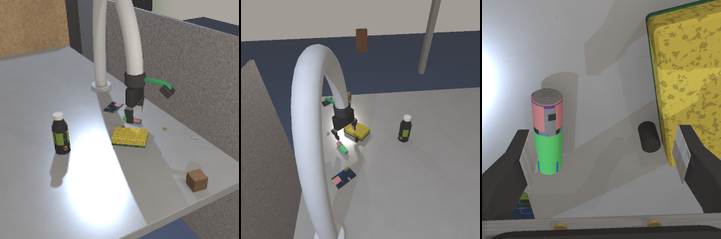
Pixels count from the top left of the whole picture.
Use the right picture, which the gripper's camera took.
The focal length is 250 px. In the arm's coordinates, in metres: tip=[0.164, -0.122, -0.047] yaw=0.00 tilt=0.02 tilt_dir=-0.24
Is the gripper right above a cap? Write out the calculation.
Cap: at (649, 137)
Going straight down, the gripper lands at: (602, 96)
Offset right in the image: about 0.033 m
Offset up in the image: about -0.025 m
Image right, in the arm's axes = (cos(yaw), sin(yaw)) = (cos(0.00), sin(0.00)) = (1.000, 0.000)
Image up, in the arm's axes = (-sin(yaw), cos(yaw)) = (0.000, 1.000)
Move = offset right * image right + offset up * image up = 0.033 * (1.000, 0.000) + (-0.025) * (0.000, 1.000) = (0.033, -0.025) m
New position = tip + move = (0.164, -0.122) + (0.033, -0.025) = (0.197, -0.147) m
Length of the move = sqrt(0.033^2 + (-0.025)^2) = 0.041 m
Lined up (within 0.02 m)? 0.041 >= 0.02, so no
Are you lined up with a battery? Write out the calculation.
Battery: at (548, 129)
Going straight down, the gripper lands at: (602, 96)
Offset right in the image: about -0.039 m
Offset up in the image: about -0.012 m
Image right, in the arm's axes = (cos(yaw), sin(yaw)) = (cos(0.00), sin(0.00)) = (1.000, 0.000)
Image up, in the arm's axes = (-sin(yaw), cos(yaw)) = (0.000, 1.000)
Move = offset right * image right + offset up * image up = -0.039 * (1.000, 0.000) + (-0.012) * (0.000, 1.000) = (-0.039, -0.012) m
New position = tip + move = (0.164, -0.122) + (-0.039, -0.012) = (0.125, -0.134) m
Length of the move = sqrt((-0.039)^2 + (-0.012)^2) = 0.041 m
Lined up (within 0.02 m)? 0.041 >= 0.02, so no
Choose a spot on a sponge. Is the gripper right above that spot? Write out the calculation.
Sponge: at (711, 73)
Going straight down, the gripper lands at: (602, 96)
Offset right in the image: about 0.062 m
Offset up in the image: about 0.031 m
Image right, in the arm's axes = (cos(yaw), sin(yaw)) = (cos(0.00), sin(0.00)) = (1.000, 0.000)
Image up, in the arm's axes = (-sin(yaw), cos(yaw)) = (0.000, 1.000)
Move = offset right * image right + offset up * image up = 0.062 * (1.000, 0.000) + 0.031 * (0.000, 1.000) = (0.062, 0.031) m
New position = tip + move = (0.164, -0.122) + (0.062, 0.031) = (0.226, -0.091) m
Length of the move = sqrt(0.062^2 + 0.031^2) = 0.069 m
Lined up (within 0.02 m)? 0.069 >= 0.02, so no
